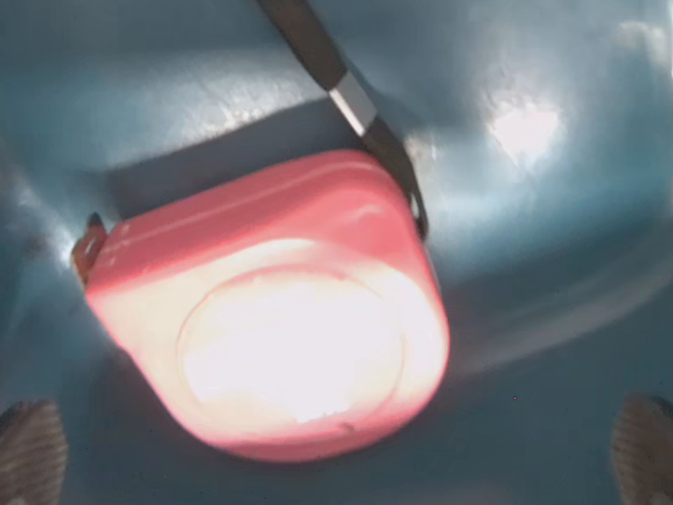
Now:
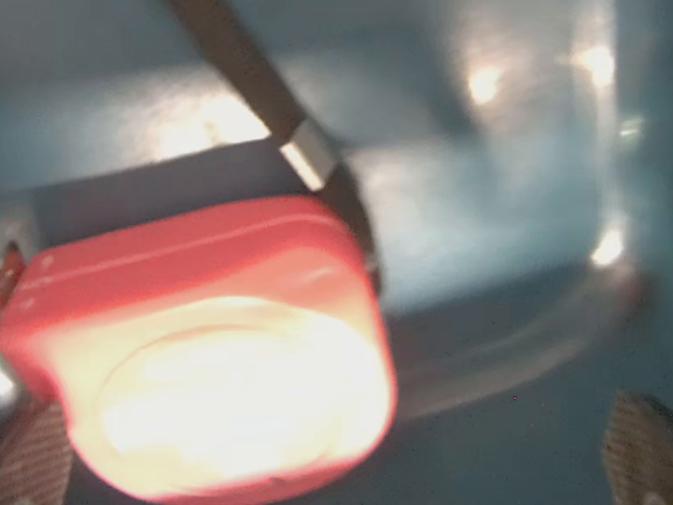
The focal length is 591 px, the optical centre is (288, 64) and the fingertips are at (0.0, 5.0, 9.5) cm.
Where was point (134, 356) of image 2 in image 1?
[205, 301]
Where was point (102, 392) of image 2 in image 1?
[179, 338]
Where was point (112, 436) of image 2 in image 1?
[191, 382]
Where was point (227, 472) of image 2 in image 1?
[300, 417]
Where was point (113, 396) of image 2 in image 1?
[190, 342]
